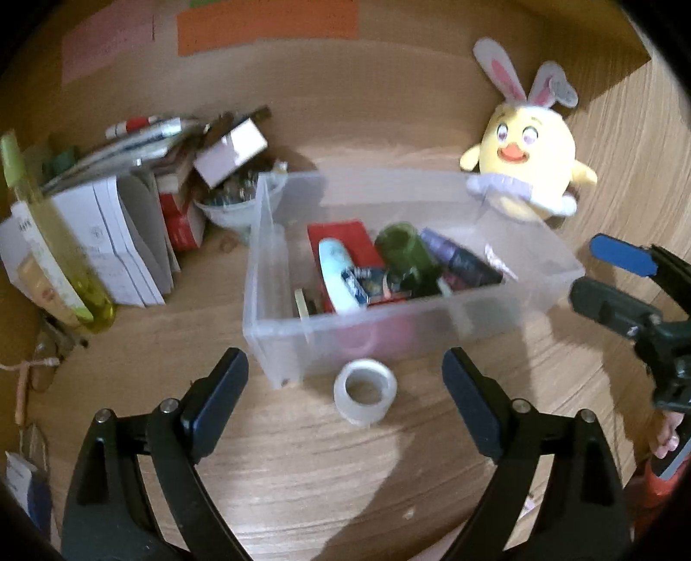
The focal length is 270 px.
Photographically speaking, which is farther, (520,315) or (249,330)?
(520,315)

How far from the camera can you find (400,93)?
0.926 ft

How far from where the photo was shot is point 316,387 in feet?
0.568

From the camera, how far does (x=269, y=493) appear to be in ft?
0.390

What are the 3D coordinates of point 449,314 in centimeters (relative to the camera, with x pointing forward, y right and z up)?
(14.4, 6.0, -2.0)

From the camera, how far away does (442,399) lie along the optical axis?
167 mm

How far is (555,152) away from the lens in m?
0.230

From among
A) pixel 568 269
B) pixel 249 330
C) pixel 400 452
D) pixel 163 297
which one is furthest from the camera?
pixel 163 297

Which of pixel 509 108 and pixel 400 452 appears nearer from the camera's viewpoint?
pixel 400 452

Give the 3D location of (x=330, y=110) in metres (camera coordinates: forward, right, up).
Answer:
(0.282, -0.018, 0.209)

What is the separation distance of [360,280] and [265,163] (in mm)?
198

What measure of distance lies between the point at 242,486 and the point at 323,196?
24.7cm

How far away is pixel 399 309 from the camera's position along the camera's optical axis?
129mm

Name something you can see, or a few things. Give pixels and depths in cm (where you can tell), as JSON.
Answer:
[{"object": "desk", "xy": [302, 474], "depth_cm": 13.0}, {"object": "bin", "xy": [276, 276]}, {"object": "tape roll", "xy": [365, 390], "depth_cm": 17.2}]

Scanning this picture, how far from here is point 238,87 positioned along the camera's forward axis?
0.227 m

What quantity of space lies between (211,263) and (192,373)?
122 millimetres

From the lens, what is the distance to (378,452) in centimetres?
14.2

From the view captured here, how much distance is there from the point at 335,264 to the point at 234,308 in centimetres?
10.0
